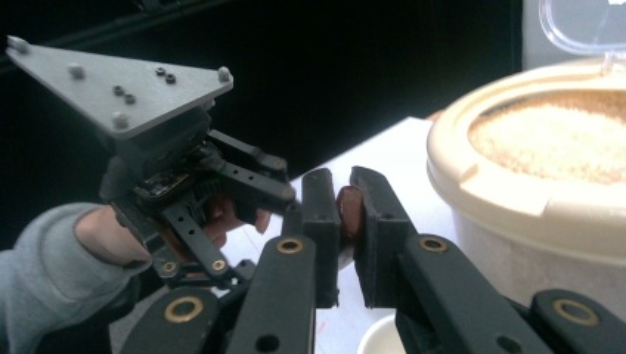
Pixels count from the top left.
distance from camera to the round cream container at (x=532, y=214): 13.7 cm
distance from camera to the spot at pixel (x=467, y=118): 23.3 cm
distance from camera to the spot at pixel (x=595, y=53): 22.8 cm
distance from camera to the spot at pixel (x=132, y=219): 17.0 cm
distance from camera to the spot at pixel (x=155, y=211): 17.5 cm
distance from camera to the spot at pixel (x=412, y=267): 6.8 cm
